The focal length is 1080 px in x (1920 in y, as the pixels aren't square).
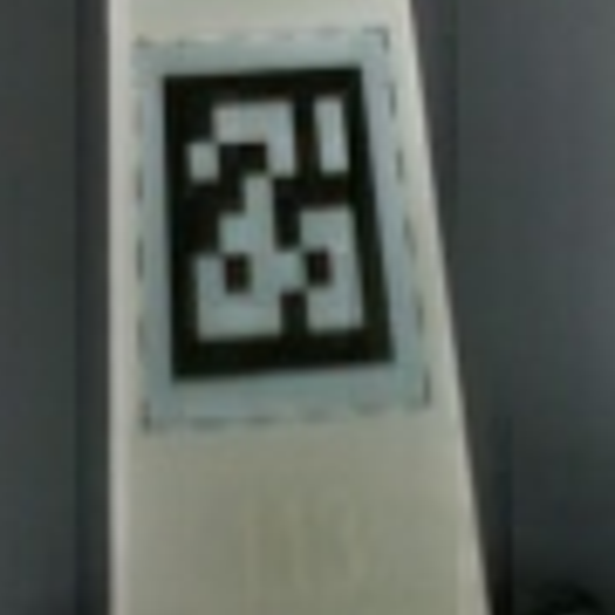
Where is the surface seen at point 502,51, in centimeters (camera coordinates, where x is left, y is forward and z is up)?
(-6.6, 37.3, 4.9)

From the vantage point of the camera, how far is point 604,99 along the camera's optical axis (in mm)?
395

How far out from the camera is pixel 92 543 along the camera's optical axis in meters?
0.447

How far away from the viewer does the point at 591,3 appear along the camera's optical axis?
1.220 feet

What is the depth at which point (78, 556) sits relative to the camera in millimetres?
449

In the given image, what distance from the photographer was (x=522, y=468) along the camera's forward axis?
48.9 centimetres

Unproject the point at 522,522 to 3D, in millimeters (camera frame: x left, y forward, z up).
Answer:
(-100, 509, -56)

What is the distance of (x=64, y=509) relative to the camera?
43.3cm

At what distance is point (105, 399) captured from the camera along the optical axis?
16.10 inches

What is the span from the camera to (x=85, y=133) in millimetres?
348

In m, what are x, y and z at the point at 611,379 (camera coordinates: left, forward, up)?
(-0.131, 0.473, -0.017)

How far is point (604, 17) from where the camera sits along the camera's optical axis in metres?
0.376
